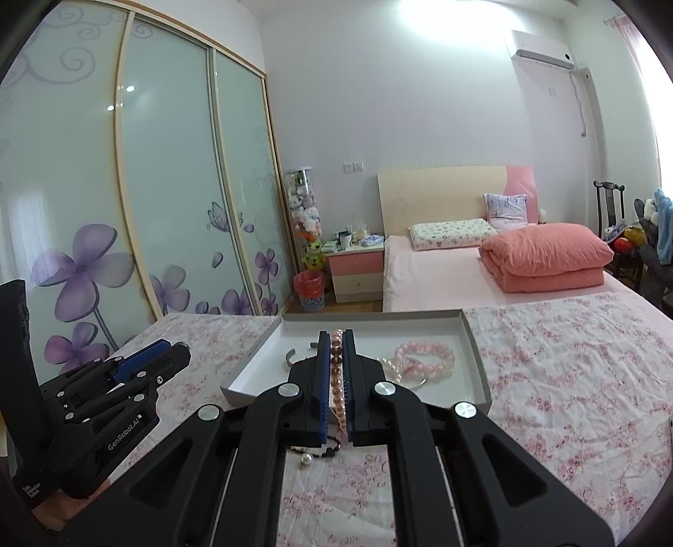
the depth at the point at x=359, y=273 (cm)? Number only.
207
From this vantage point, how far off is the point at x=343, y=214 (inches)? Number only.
91
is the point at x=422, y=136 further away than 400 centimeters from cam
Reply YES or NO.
NO
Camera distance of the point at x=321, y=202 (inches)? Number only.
91
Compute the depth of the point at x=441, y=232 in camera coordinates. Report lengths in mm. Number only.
1792
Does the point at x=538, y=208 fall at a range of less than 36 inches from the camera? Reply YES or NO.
NO
